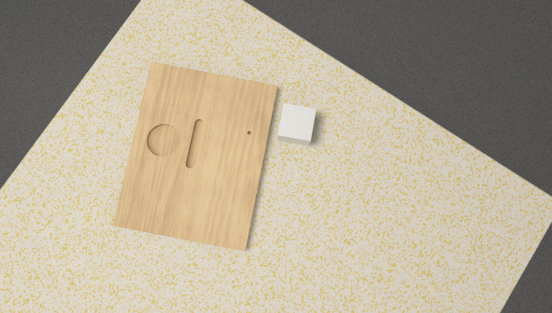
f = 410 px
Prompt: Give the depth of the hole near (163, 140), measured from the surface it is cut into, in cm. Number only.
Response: 0.7

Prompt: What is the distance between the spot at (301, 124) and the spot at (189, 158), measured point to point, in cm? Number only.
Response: 14.1

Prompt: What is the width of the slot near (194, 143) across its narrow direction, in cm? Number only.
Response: 1.1

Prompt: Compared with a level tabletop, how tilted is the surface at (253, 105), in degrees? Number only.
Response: 0

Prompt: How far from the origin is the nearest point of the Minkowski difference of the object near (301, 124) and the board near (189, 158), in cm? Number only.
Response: 1.1

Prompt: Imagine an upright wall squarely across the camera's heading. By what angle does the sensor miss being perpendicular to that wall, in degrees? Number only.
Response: 7

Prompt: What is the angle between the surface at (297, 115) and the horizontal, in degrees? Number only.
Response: 0

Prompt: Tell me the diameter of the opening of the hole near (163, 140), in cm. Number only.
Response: 3.9

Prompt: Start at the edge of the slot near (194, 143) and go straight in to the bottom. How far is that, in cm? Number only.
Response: 0.8

